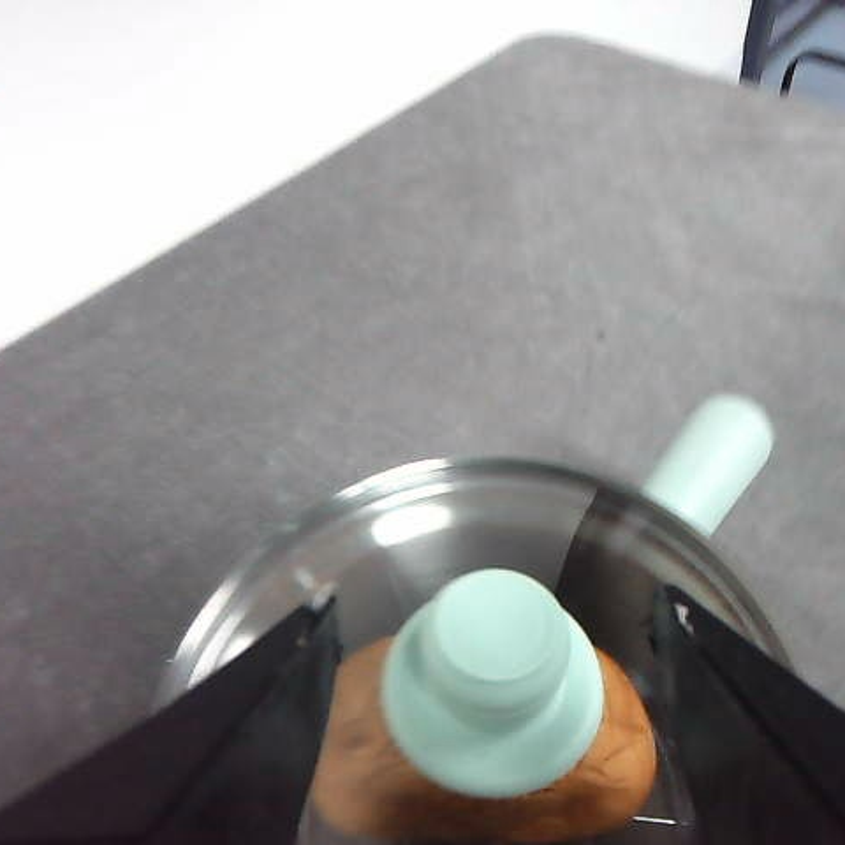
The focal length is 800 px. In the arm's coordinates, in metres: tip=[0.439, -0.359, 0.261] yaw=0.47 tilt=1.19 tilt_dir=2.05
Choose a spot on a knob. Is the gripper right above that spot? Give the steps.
Knob: pixel (495, 678)
Where the gripper would land: (517, 799)
Gap right in the image ≈ -0.003 m
Gap up in the image ≈ 0.014 m
Image right, in the arm's axes = (cos(yaw), sin(yaw)) = (cos(0.47), sin(0.47)) = (0.892, 0.453)
Image up, in the arm's axes = (-sin(yaw), cos(yaw)) = (-0.453, 0.892)
Move = gap right * image right + gap up * image up = -0.003 * (0.892, 0.453) + 0.014 * (-0.453, 0.892) = (-0.009, 0.011) m
Goal = tip + move = (0.439, -0.359) + (-0.009, 0.011) = (0.430, -0.348) m
Distance to move = sqrt((-0.009)^2 + 0.011^2) = 0.014 m
Lined up (within 0.02 m)? 0.014 < 0.02, so yes
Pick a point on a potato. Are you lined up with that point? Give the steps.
Potato: pixel (615, 763)
Where the gripper would land: (517, 799)
Gap right in the image ≈ 0.023 m
Gap up in the image ≈ 0.016 m
Image right, in the arm's axes = (cos(yaw), sin(yaw)) = (cos(0.47), sin(0.47)) = (0.892, 0.453)
Image up, in the arm's axes = (-sin(yaw), cos(yaw)) = (-0.453, 0.892)
Move = gap right * image right + gap up * image up = 0.023 * (0.892, 0.453) + 0.016 * (-0.453, 0.892) = (0.013, 0.025) m
Goal = tip + move = (0.439, -0.359) + (0.013, 0.025) = (0.452, -0.334) m
Distance to move = sqrt(0.013^2 + 0.025^2) = 0.028 m
Lined up (within 0.02 m)? 0.028 >= 0.02, so no
